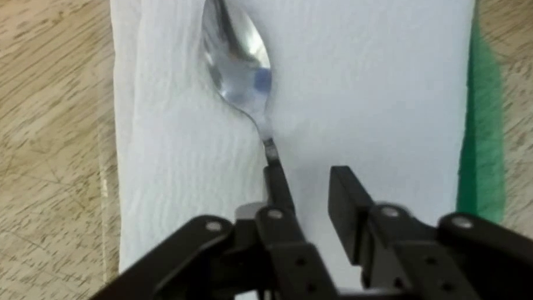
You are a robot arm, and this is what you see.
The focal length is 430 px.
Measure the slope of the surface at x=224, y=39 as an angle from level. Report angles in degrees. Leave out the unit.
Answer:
6
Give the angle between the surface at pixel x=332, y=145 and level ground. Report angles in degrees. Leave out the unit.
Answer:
1
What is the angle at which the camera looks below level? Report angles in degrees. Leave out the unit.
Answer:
81
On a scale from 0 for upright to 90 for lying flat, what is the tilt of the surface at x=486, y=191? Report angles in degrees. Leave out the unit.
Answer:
88
